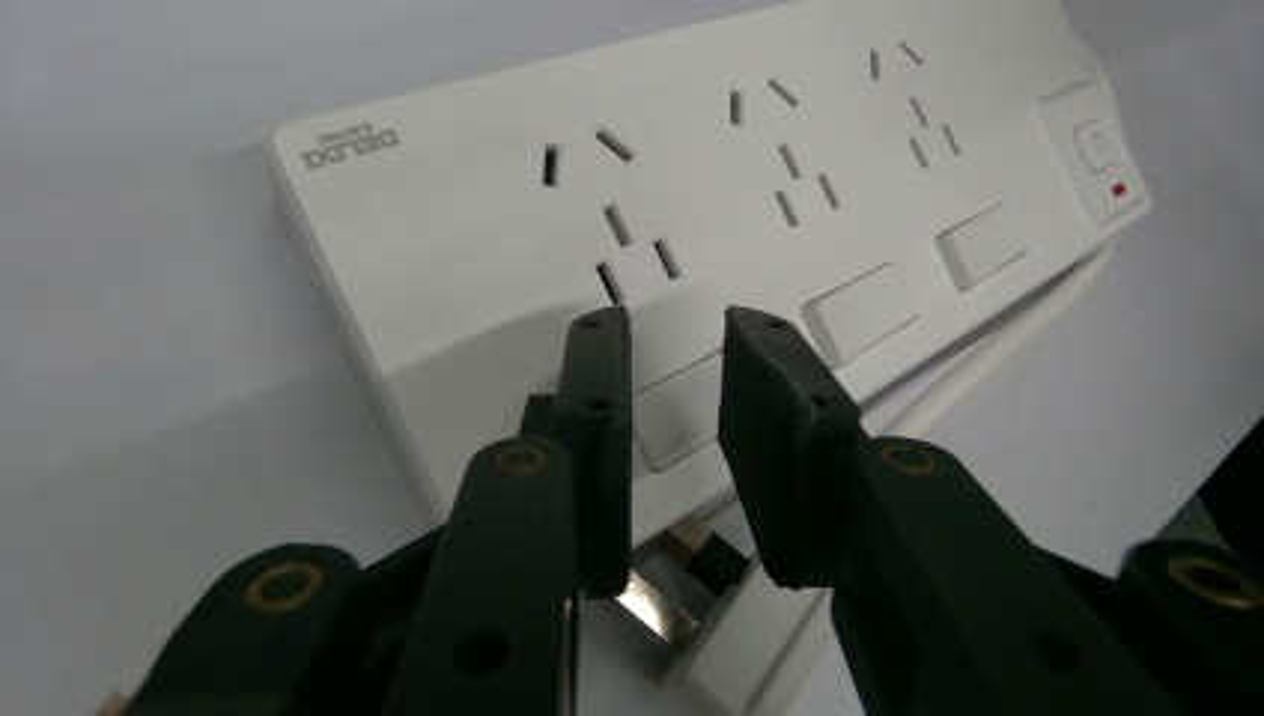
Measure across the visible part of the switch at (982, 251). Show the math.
Physical size ≈ 1.5 cm
Edges: (967, 220), (994, 274)
Size in pixels = √((994 − 967)² + (274 − 220)²) = 60 px
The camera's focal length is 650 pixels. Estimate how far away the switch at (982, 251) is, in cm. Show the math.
Depth = focal length × physical size ÷ size in pixels = 650 × 1.5 ÷ 60 = 16.2 cm
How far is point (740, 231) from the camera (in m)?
0.130
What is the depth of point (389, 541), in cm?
11.8
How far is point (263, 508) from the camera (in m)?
0.111
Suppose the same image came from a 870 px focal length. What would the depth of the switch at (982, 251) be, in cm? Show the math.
Depth = focal length × physical size ÷ size in pixels = 870 × 1.5 ÷ 60 = 21.8 cm
